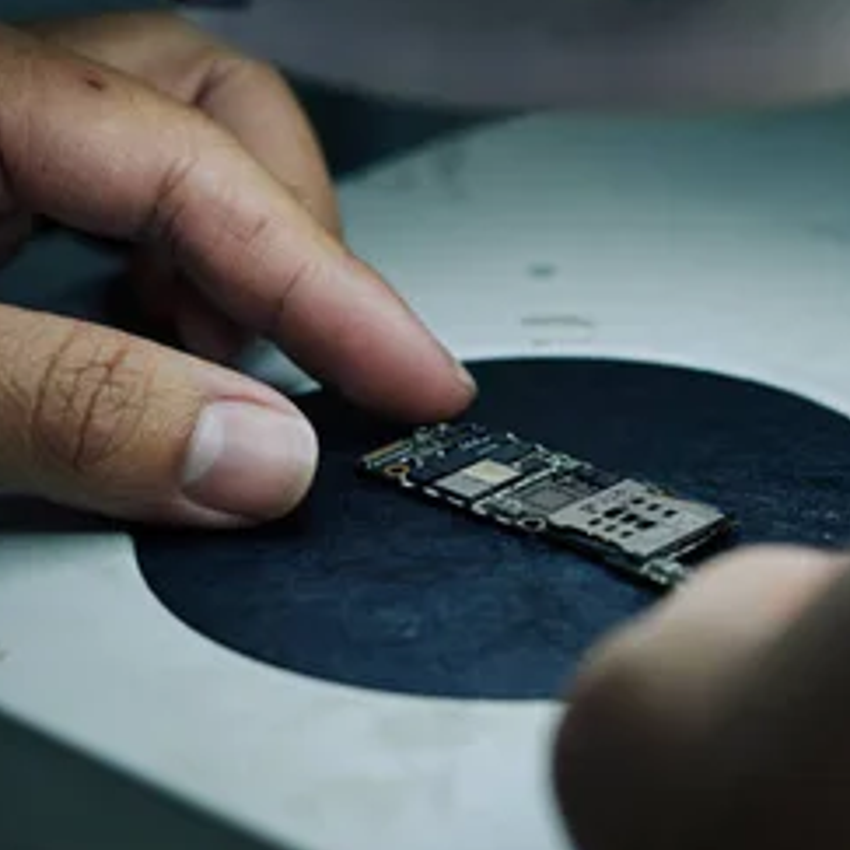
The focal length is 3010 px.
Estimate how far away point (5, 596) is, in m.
0.357
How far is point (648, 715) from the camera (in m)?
0.293
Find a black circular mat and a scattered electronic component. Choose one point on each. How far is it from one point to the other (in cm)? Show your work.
Black circular mat: pixel (484, 575), depth ≈ 36.0 cm
Scattered electronic component: pixel (554, 498), depth ≈ 37.3 cm
Difference across the image ≈ 1.2 cm
Depth difference = 37.3 - 36.0 = 1.3 cm
Distance = √(difference across the image² + depth difference²) = √(1.2² + 1.3²) = 1.8 cm
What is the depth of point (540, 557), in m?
0.363
